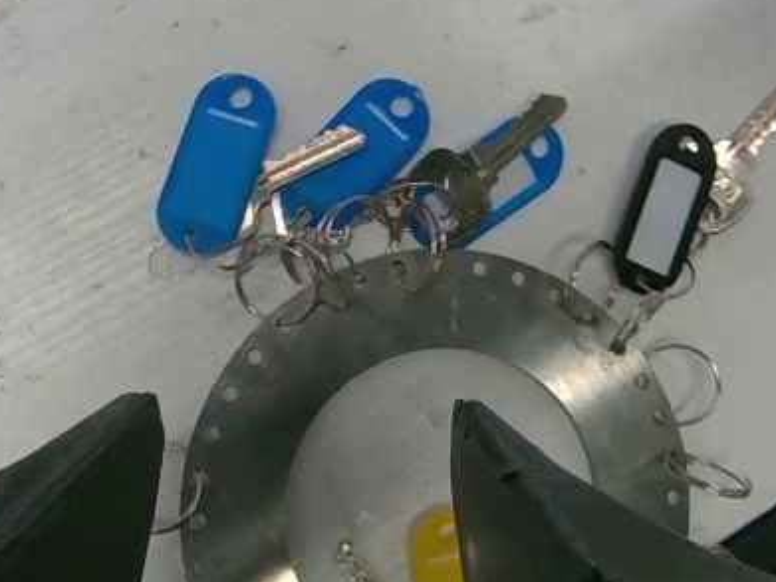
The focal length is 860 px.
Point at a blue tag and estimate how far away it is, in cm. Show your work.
Position in the image: (205, 189)
Edges: (188, 250), (246, 76)
Apparent size = sqrt((246 - 188)^2 + (250 - 76)^2) = 183 px
Actual size: about 4.8 cm
Depth = focal length * actual size / apparent size = 860 * 4.8 / 183 = 22.6 cm
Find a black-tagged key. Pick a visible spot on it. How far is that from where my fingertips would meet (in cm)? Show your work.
Where the fingertips would meet: at (303, 412), depth: about 14.9 cm
Black-tagged key: at (679, 169), depth: about 23.5 cm
Ahead = object depth - fingertip depth = 23.5 - 14.9 = 8.6 cm
Right of the fingertips: about 10.0 cm
Down from the fingertips: about -5.7 cm
Distance = sqrt(ahead^2 + right^2 + down^2) = sqrt(8.6^2 + 10.0^2 + (-5.7)^2) = 14.4 cm
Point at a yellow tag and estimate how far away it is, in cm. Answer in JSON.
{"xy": [433, 543], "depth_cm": 22.9}
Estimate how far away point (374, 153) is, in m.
0.229
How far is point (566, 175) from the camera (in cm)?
23.9
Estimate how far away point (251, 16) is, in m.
0.229
